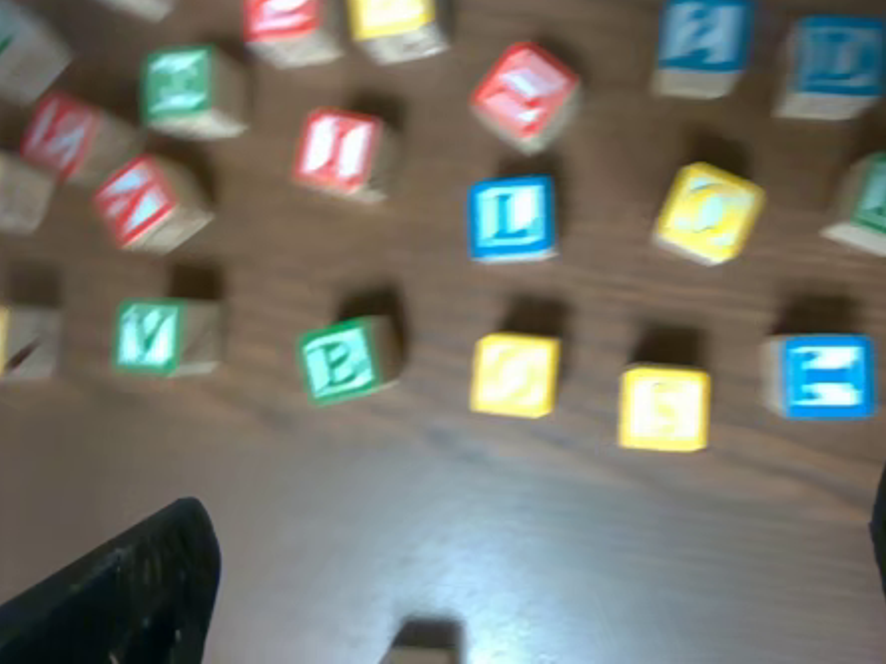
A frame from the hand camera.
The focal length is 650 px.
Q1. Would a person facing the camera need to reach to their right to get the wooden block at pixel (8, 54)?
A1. Yes

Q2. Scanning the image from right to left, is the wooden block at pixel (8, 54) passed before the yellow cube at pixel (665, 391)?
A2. No

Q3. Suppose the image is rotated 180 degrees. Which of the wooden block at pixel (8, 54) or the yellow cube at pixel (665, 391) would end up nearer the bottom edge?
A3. The wooden block

